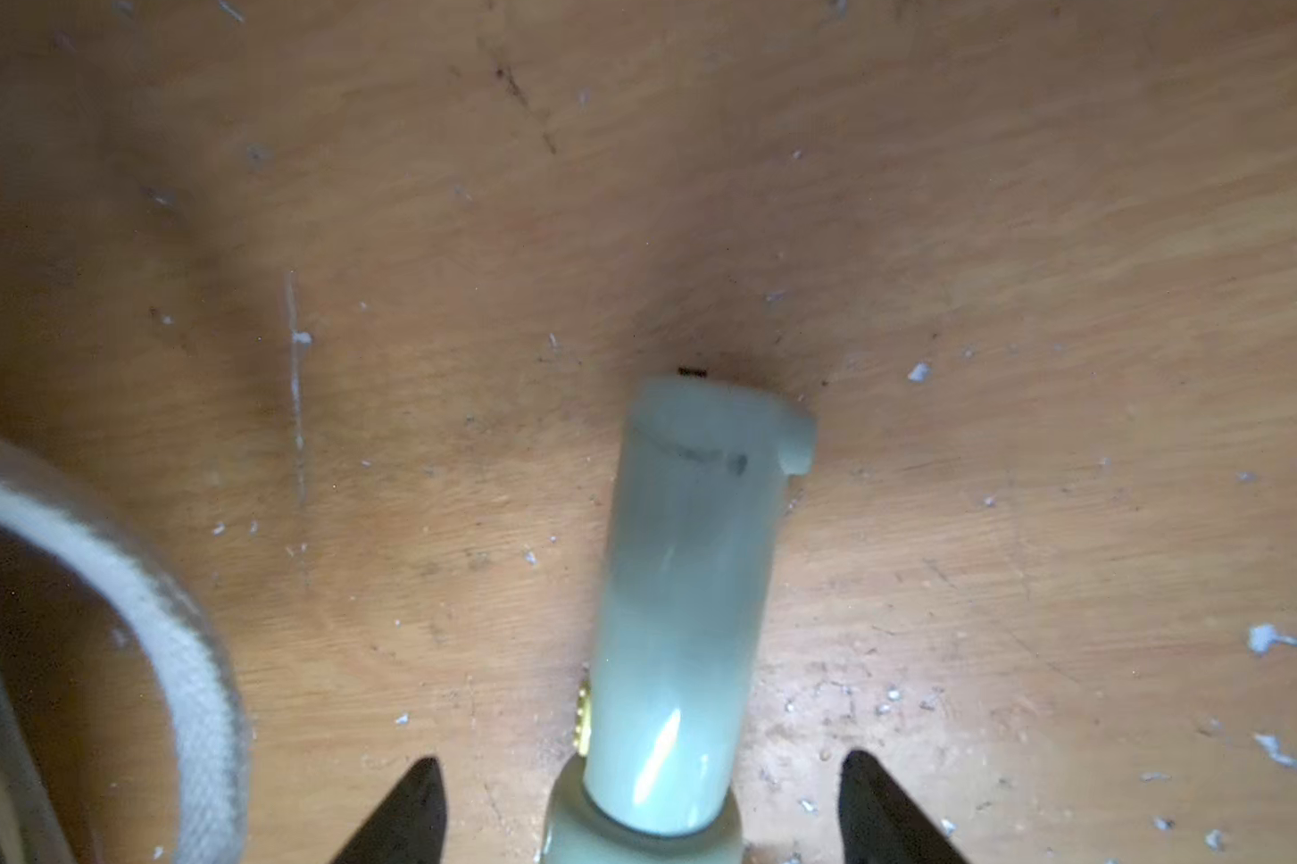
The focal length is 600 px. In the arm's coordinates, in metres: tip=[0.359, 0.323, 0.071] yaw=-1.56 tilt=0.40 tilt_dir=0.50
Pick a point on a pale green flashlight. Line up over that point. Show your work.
Pale green flashlight: pixel (674, 622)
Going straight down, the gripper lands at: (669, 708)
Error right in the picture ≈ 0.001 m
Error up in the picture ≈ 0.016 m
Picture right, in the arm's axes = (cos(yaw), sin(yaw)) = (cos(-1.56), sin(-1.56)) = (0.011, -1.000)
Picture up, in the arm's axes = (-sin(yaw), cos(yaw)) = (1.000, 0.011)
Move = error right · picture right + error up · picture up = 0.001 · (0.011, -1.000) + 0.016 · (1.000, 0.011) = (0.016, -0.001) m
Target = tip + move = (0.359, 0.323) + (0.016, -0.001) = (0.375, 0.322) m
Length of the move = √(0.016² + (-0.001)²) = 0.016 m
Lined up before the move (within 0.02 m)? 0.016 < 0.02, so yes
